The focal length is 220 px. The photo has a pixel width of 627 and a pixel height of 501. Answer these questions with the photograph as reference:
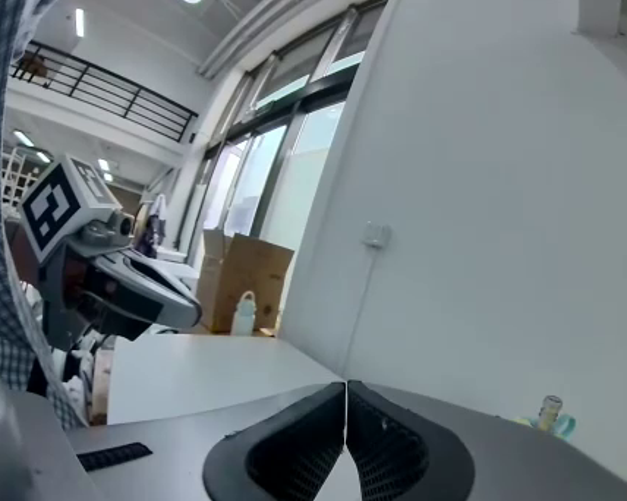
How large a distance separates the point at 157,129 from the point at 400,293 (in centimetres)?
562.7

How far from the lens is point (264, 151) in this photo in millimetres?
2319

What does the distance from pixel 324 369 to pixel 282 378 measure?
0.588 feet

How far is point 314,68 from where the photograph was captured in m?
2.065

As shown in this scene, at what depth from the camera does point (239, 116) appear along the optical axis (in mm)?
3302

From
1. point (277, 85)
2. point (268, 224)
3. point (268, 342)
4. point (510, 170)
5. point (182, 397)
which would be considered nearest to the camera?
point (182, 397)

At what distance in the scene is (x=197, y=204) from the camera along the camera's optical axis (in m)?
3.357

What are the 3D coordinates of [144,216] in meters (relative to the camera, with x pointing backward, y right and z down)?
(-3.205, -2.725, -0.596)

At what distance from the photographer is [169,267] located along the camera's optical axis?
1.803 metres

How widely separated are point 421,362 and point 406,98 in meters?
1.061

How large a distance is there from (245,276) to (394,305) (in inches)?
25.26

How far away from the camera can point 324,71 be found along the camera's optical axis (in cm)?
201.4

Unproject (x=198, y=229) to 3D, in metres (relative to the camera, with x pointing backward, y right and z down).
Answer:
(-3.004, -1.613, -0.315)

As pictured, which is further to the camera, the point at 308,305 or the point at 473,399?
the point at 308,305

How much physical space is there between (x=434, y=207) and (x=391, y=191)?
0.589 ft

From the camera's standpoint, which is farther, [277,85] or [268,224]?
[277,85]

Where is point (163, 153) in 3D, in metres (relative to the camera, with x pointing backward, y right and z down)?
(-4.018, -3.059, -2.001)

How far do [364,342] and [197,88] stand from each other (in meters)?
6.228

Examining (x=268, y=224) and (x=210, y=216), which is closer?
(x=268, y=224)

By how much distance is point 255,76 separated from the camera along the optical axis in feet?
13.126

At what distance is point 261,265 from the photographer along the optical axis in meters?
1.024

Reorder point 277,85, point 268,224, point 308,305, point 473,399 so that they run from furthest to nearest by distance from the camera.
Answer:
point 277,85
point 268,224
point 308,305
point 473,399

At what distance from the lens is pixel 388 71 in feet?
3.142
